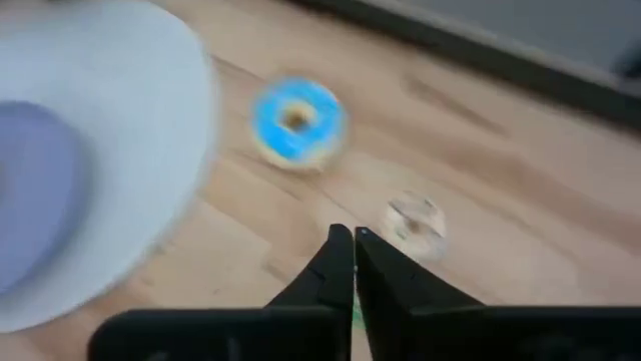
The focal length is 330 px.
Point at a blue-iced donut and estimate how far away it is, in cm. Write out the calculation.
Position in the image: (298, 111)
Opposite edges: (252, 123), (345, 123)
Apparent size = 345 − 252 = 93 px
Real size ≈ 7.8 cm
Distance = focal length × real size / apparent size = 330 × 7.8 / 93 = 27.7 cm
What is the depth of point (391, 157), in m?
0.280
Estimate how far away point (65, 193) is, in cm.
29.4
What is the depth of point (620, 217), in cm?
24.2
